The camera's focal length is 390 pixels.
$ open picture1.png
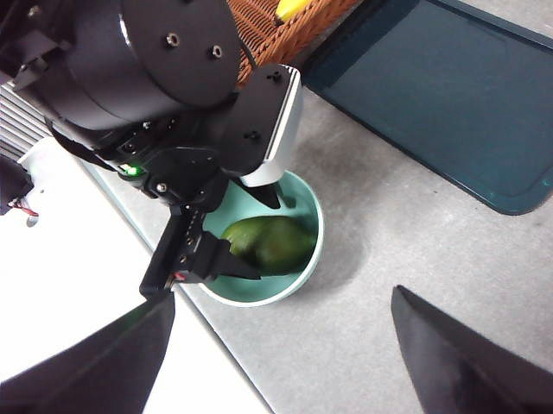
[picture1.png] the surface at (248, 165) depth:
19.2 centimetres
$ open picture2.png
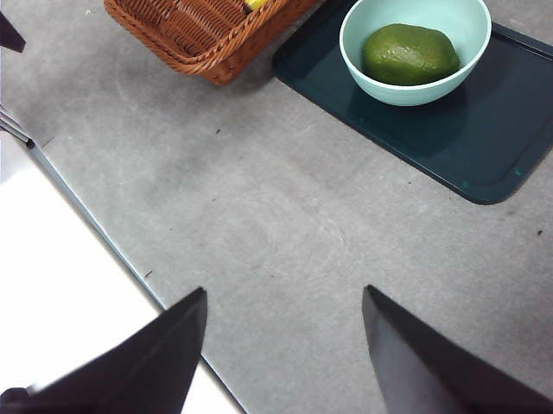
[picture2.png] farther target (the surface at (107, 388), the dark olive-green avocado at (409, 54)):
the dark olive-green avocado at (409, 54)
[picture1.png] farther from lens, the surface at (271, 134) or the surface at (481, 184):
the surface at (481, 184)
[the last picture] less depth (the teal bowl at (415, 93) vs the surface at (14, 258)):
the teal bowl at (415, 93)
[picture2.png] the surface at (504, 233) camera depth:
30.4 centimetres
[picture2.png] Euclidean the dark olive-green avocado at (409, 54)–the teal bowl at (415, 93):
4.0 centimetres
